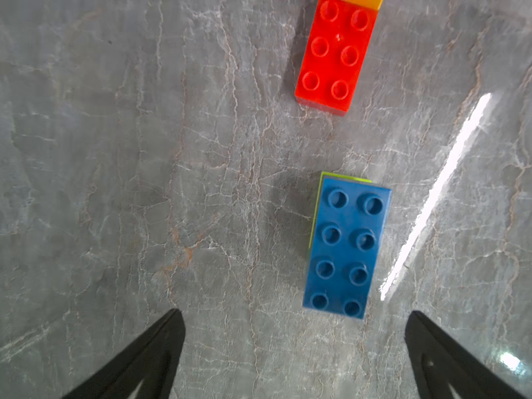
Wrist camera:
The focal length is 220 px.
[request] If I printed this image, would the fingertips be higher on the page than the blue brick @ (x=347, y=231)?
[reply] No.
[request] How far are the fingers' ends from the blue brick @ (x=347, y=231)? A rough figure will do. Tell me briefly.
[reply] Something like 0.04 m.
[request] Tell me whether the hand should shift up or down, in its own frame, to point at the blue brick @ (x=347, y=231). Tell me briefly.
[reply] Move up.
